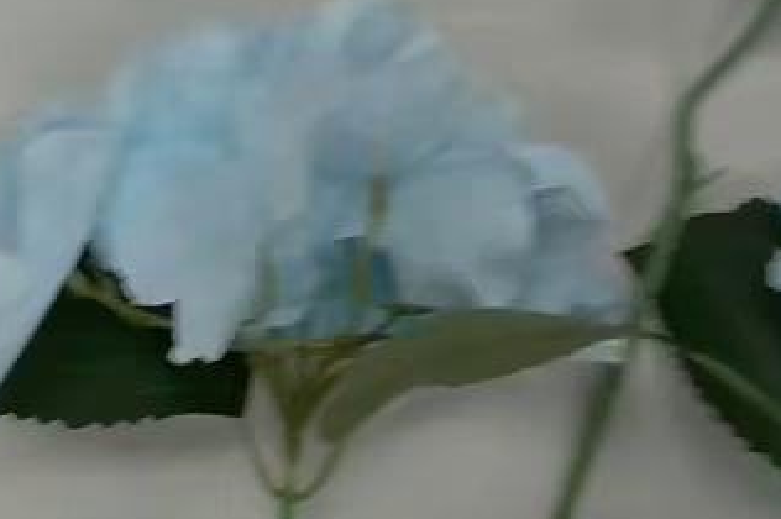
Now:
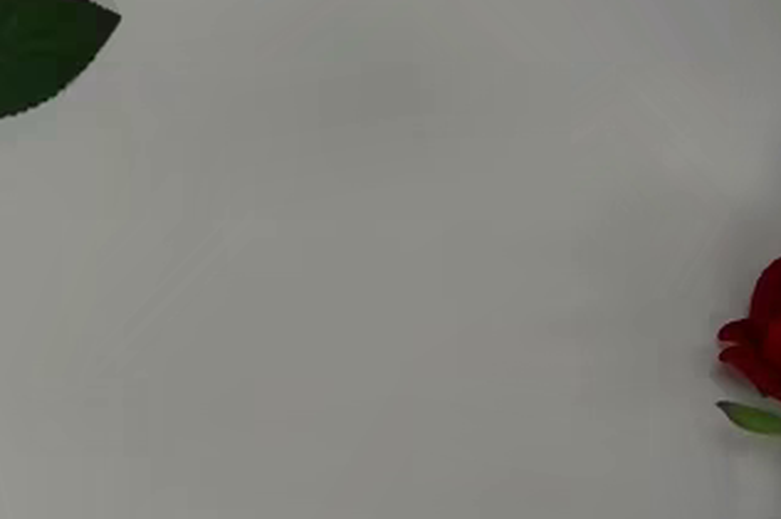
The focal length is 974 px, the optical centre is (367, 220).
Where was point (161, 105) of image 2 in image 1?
out of view
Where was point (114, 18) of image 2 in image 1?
out of view
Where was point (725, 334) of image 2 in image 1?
out of view
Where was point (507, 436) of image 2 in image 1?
out of view
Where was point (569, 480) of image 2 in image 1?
out of view
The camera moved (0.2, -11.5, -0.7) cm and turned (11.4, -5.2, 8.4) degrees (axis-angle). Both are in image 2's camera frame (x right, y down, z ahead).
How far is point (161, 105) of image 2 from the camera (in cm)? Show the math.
Match in image 1: out of view, so can't triangulate
Depth: about 30.9 cm
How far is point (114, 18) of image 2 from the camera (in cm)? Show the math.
Match in image 1: out of view, so can't triangulate
Depth: about 31.1 cm
